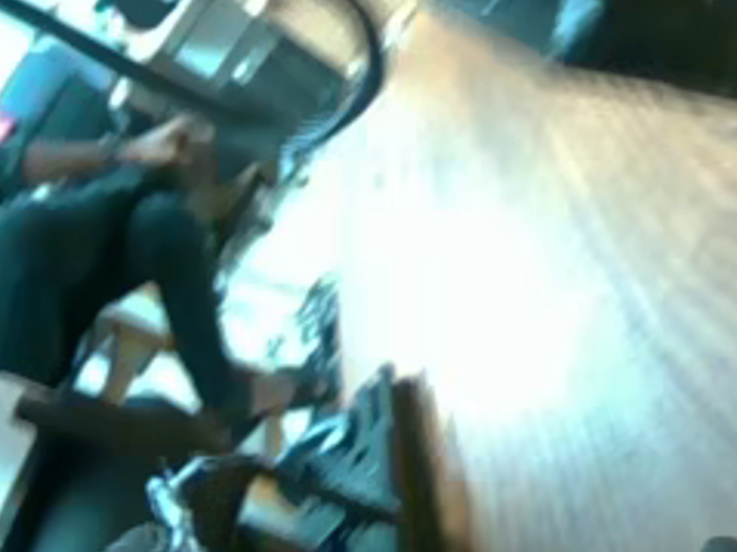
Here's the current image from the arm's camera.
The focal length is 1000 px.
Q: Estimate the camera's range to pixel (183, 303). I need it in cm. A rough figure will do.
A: 202
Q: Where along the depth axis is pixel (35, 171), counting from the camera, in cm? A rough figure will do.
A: 200
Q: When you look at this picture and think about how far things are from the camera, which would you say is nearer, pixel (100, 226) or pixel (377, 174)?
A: pixel (377, 174)
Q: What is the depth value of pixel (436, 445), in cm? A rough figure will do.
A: 46
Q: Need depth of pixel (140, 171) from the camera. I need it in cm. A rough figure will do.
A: 200
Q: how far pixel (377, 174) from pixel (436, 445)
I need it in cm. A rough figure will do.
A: 29
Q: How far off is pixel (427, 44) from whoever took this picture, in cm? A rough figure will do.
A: 75
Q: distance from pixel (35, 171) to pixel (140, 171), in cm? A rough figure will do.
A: 20
